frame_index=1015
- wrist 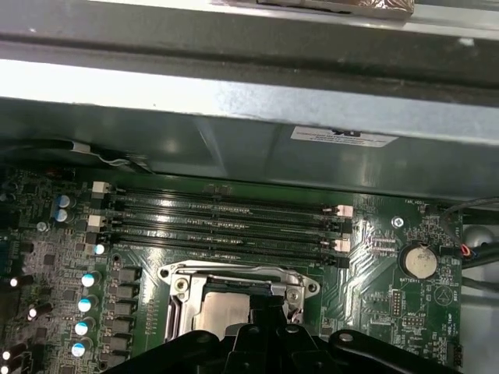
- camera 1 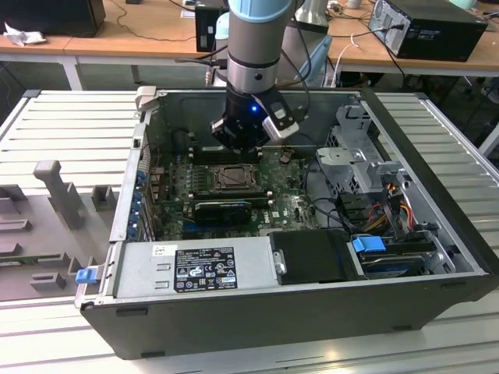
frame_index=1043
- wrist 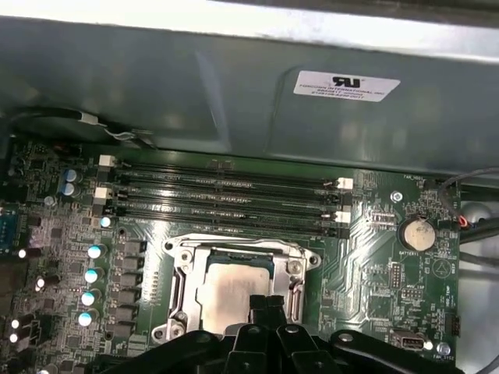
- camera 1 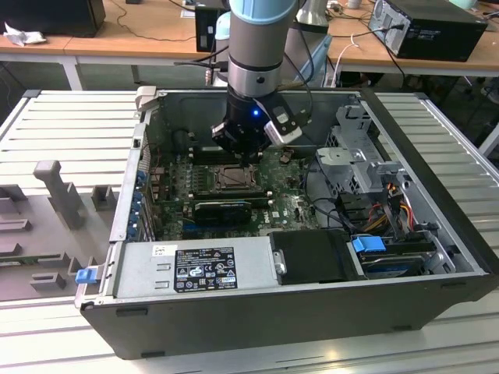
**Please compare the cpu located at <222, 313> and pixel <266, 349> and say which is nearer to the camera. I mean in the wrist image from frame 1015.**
pixel <266, 349>

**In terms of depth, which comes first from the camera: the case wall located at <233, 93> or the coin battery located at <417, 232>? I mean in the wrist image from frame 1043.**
case wall

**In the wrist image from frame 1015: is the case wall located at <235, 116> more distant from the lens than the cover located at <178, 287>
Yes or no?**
no

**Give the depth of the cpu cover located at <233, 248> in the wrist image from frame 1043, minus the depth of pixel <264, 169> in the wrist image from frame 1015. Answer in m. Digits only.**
0.042

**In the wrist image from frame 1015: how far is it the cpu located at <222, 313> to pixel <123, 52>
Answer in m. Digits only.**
0.165

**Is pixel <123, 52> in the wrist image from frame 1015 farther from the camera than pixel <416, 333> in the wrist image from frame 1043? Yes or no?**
no

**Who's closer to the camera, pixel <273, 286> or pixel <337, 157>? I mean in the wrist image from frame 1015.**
pixel <337, 157>

